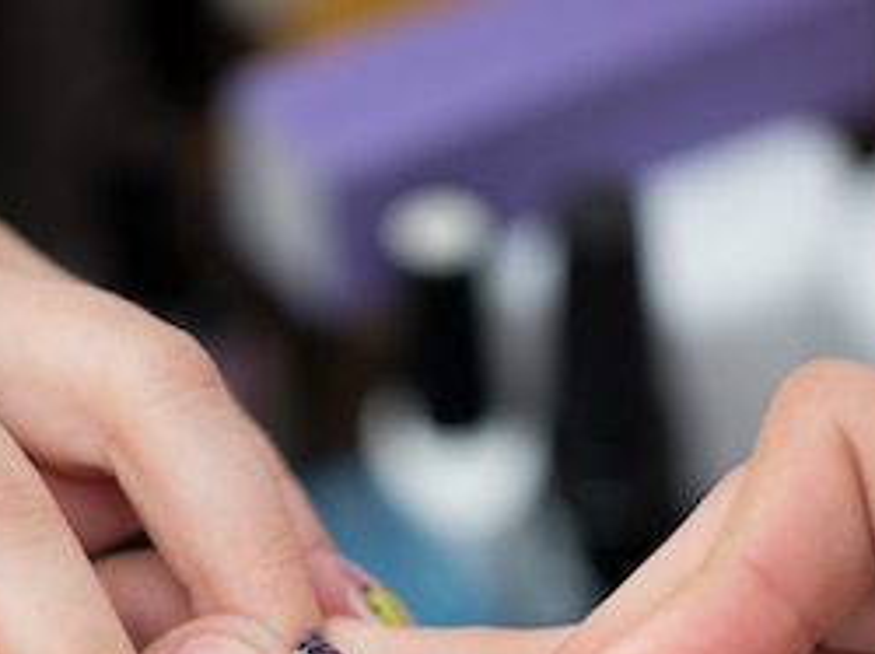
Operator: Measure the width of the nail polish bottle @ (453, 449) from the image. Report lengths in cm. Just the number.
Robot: 3.5
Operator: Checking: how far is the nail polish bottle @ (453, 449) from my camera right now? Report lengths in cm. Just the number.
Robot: 52.0
